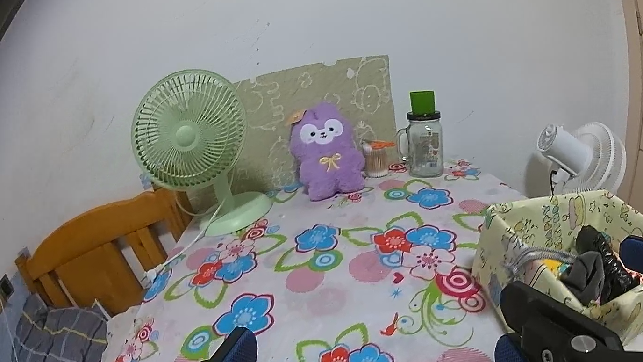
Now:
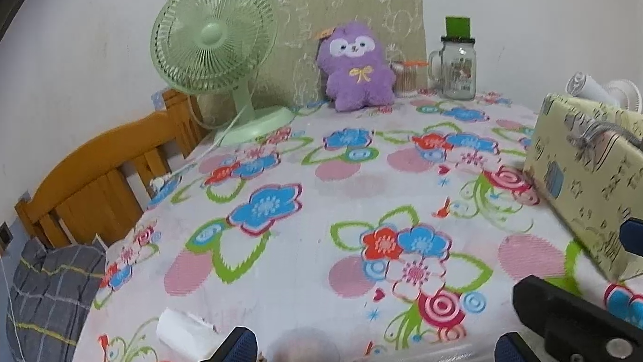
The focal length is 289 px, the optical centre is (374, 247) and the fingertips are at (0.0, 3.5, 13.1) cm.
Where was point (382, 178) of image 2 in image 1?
[342, 290]
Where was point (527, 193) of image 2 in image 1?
[474, 298]
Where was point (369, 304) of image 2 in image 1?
out of view
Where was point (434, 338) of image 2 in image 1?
out of view
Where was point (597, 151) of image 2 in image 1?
[527, 277]
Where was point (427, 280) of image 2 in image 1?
out of view
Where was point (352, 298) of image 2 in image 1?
out of view
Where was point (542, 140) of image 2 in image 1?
[485, 251]
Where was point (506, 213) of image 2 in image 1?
[448, 325]
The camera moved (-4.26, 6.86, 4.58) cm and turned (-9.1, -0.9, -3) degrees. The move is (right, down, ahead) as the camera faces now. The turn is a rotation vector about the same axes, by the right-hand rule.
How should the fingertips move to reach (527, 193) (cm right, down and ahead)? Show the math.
Match in image 1: (474, 298)
Lens distortion: too large to triangulate
Estimated depth ~ 26.0 cm
Right of the camera ~ 15.6 cm
Down from the camera ~ -5.5 cm
From the fingertips = (right, down, depth) - fingertips = (15.6, -5.5, 26.0) - (0.0, 3.5, 13.1) = (15.6, -9.0, 12.9) cm
Would the fingertips close on that exact spot? no
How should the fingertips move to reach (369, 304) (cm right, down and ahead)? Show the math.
Match in image 1: out of view, so can't triangulate
Estimated depth ~ 18.4 cm
Right of the camera = (x - centre x) * depth / focal length = (369 - 374) * 18.4 / 289 = -0.3 cm
Down from the camera = (y - centre y) * depth / focal length = (304 - 247) * 18.4 / 289 = 3.6 cm
From the fingertips = (right, down, depth) - fingertips = (-0.3, 3.6, 18.4) - (0.0, 3.5, 13.1) = (-0.3, 0.1, 5.3) cm
Would the fingertips close on that exact spot? no
